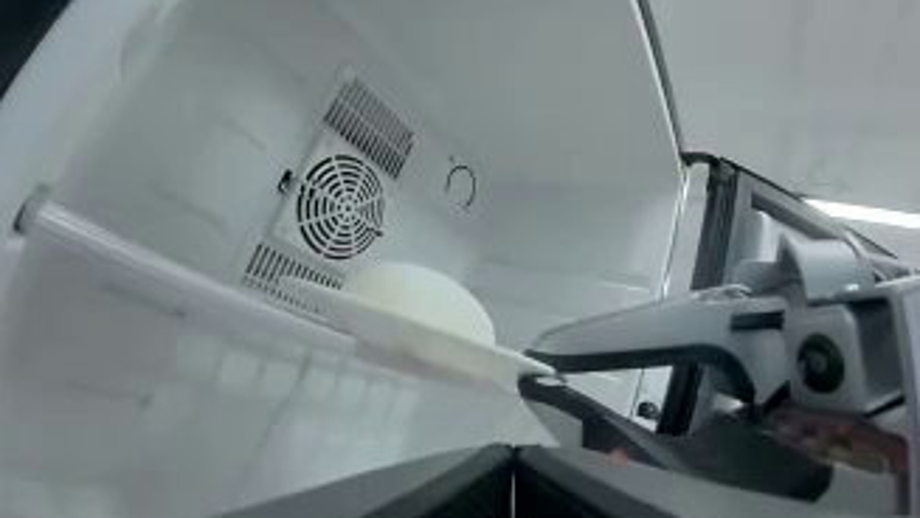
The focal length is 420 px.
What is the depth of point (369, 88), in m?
0.33
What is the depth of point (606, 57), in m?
0.27
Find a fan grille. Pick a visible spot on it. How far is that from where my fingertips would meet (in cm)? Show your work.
Where the fingertips would meet: at (530, 439), depth ≈ 11.0 cm
Fan grille: at (339, 192), depth ≈ 30.7 cm
Forward = object depth - fingertip depth = 30.7 - 11.0 = 19.7 cm
Right of the fingertips ≈ -13.0 cm
Down from the fingertips ≈ -9.2 cm
Straight-line distance = sqrt(forward^2 + right^2 + down^2) = sqrt(19.7^2 + (-13.0)^2 + (-9.2)^2) = 25.3 cm
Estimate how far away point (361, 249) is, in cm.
33.2
